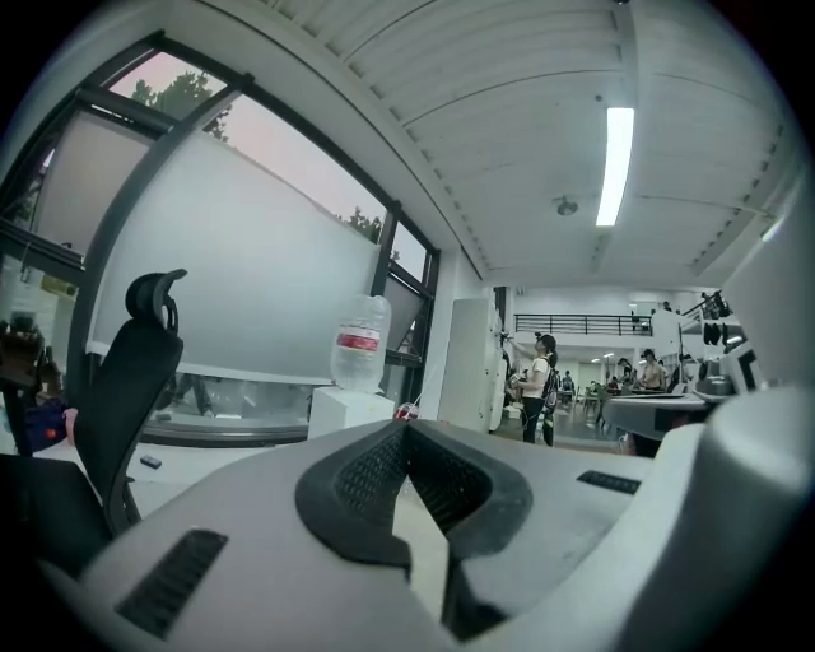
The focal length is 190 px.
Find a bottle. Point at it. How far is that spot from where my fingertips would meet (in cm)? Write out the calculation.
Where the fingertips would meet: at (420, 416), depth: about 11.0 cm
Bottle: at (358, 357), depth: about 82.3 cm
Ahead = object depth - fingertip depth = 82.3 - 11.0 = 71.3 cm
Right of the fingertips: about -22.1 cm
Down from the fingertips: about 7.5 cm
Straight-line distance = sqrt(ahead^2 + right^2 + down^2) = sqrt(71.3^2 + (-22.1)^2 + 7.5^2) = 75.0 cm
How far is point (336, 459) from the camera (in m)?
0.06
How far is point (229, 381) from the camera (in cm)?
81.0
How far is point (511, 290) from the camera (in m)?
6.47
